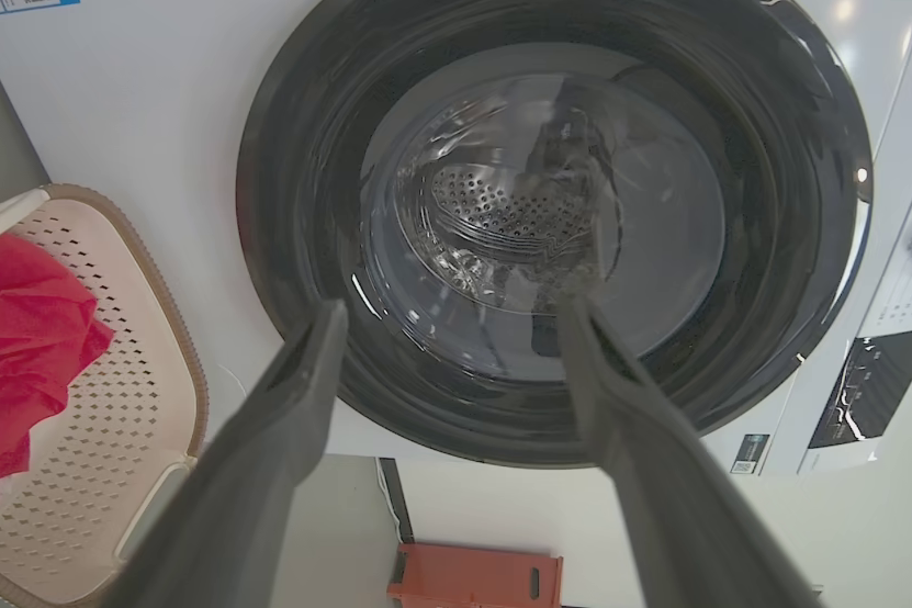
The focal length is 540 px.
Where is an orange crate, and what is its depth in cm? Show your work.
Position in the image: (472, 596)
Edge pixels: (389, 593), (560, 593)
Size in the image = 560 - 389 = 171 px
True size ≈ 45.2 cm
Distance = focal length * true size / size in the image = 540 * 45.2 / 171 = 142.7 cm
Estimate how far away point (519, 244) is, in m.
0.508
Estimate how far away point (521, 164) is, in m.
0.465
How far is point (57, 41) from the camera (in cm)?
43.1
